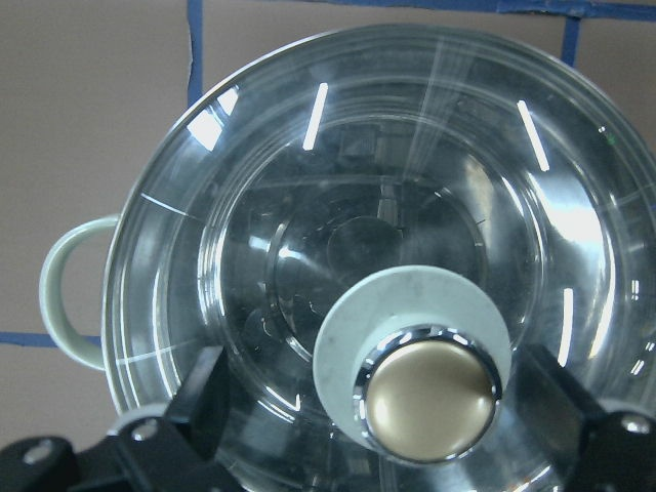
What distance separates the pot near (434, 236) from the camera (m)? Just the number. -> 0.29
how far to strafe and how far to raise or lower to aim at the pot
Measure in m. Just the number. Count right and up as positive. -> [0.04, 0.02]
